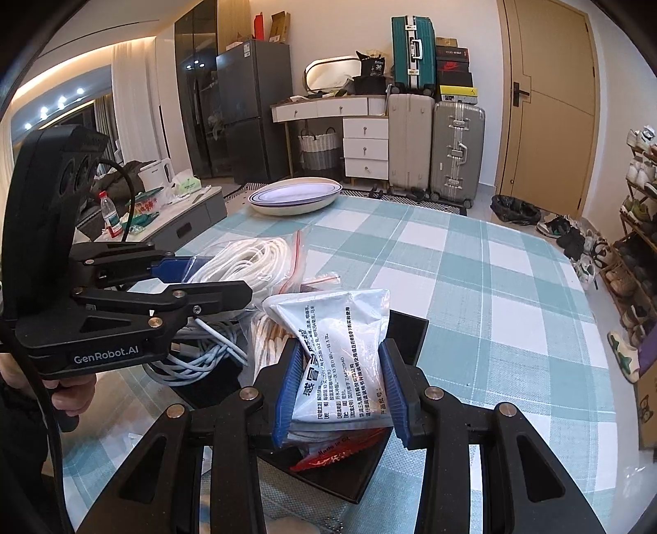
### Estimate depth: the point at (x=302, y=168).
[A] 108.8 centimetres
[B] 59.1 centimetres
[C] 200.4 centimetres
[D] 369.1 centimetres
[C]

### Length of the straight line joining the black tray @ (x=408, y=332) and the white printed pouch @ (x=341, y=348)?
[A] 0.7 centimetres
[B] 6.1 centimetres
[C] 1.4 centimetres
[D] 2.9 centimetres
[B]

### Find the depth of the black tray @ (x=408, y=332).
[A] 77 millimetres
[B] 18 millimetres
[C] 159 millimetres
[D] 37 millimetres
[C]

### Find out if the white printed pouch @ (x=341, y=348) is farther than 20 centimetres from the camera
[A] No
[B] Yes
[A]

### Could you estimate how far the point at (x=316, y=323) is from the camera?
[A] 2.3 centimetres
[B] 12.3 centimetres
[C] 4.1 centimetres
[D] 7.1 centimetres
[B]

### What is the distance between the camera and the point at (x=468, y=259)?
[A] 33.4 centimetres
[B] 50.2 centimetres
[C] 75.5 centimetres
[A]

